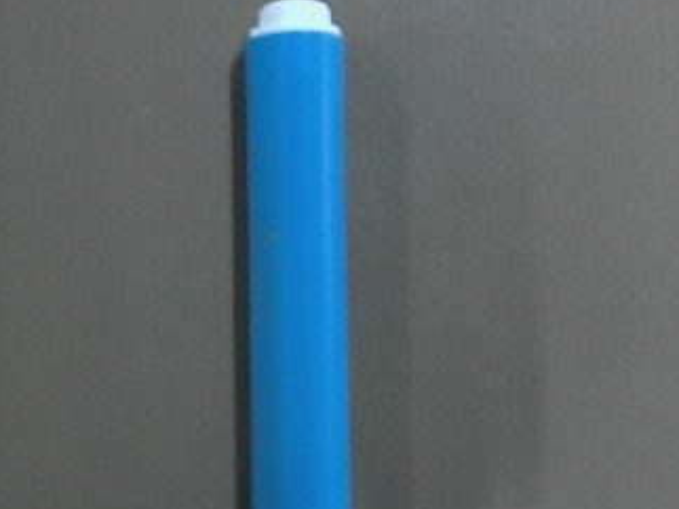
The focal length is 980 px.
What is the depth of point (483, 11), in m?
0.168
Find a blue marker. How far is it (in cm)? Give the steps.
Location: (294, 60)
Opposite edges: (249, 320), (346, 319)
Span in pixels = sqrt((346 - 249)^2 + (320 - 319)^2) = 97 px
Actual span ≈ 1.5 cm
Depth = focal length * actual span / span in pixels = 980 * 1.5 / 97 = 15.2 cm
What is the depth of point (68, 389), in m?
0.160
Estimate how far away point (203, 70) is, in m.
0.166
